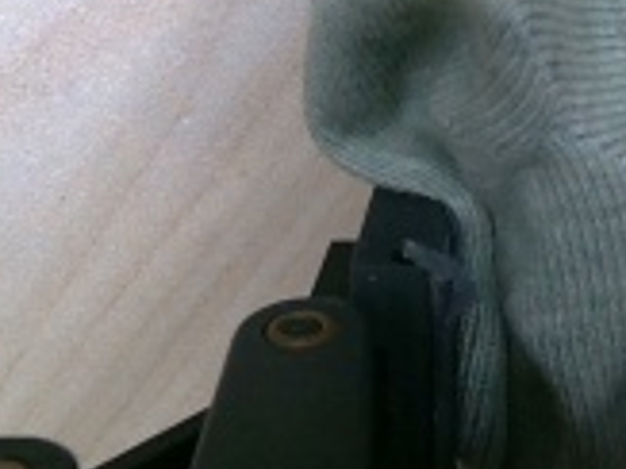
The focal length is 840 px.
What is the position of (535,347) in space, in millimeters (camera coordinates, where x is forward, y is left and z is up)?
(85, -23, -12)

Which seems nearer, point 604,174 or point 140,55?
point 604,174

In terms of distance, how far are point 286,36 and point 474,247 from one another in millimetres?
43

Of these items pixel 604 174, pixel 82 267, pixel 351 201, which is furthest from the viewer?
pixel 82 267

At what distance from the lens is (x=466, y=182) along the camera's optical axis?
0.294 feet

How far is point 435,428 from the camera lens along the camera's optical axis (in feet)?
0.275

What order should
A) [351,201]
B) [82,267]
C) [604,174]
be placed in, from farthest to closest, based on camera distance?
[82,267], [351,201], [604,174]

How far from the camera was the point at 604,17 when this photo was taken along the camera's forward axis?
77mm

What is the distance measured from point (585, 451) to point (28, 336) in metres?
0.077

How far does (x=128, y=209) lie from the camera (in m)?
0.121

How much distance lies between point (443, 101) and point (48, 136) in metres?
0.059

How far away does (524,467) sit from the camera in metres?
0.090

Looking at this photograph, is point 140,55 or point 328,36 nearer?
point 328,36

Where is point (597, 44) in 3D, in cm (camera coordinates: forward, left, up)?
(7.8, -2.8, 1.9)

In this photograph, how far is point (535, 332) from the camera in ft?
0.277

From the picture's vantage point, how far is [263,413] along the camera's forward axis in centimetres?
6.7

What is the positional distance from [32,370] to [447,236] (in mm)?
66

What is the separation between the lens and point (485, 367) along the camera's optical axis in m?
0.089

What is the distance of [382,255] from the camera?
8.2 centimetres

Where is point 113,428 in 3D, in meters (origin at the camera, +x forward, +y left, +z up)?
(0.125, 0.026, -0.026)

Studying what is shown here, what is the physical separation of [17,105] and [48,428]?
4.4 cm
